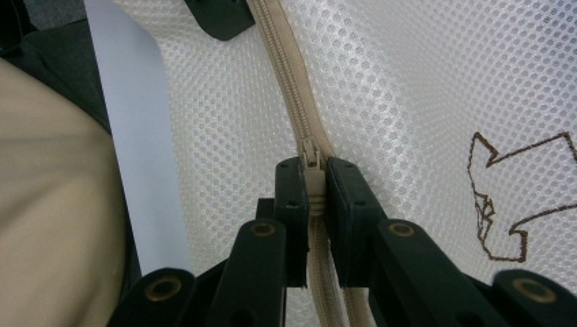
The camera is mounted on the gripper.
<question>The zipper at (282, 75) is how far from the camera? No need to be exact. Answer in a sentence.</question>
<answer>The zipper at (282, 75) has a depth from the camera of 10cm.</answer>
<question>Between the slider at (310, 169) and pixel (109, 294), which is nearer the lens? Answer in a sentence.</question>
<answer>Looking at pixel (109, 294) and the slider at (310, 169), the camera sits closer to the slider at (310, 169).</answer>
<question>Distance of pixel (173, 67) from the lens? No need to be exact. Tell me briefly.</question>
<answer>Pixel (173, 67) sits 14cm from the camera.</answer>
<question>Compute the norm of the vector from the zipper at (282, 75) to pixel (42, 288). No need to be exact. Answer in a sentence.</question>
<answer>The distance of the zipper at (282, 75) from pixel (42, 288) is about 20cm.</answer>
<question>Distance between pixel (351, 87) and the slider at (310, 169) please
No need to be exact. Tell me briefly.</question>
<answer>The distance from pixel (351, 87) to the slider at (310, 169) is 3cm.</answer>
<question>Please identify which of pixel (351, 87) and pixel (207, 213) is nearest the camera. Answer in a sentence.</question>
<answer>Weighing pixel (351, 87) against pixel (207, 213) for camera distance, the nearer is pixel (351, 87).</answer>
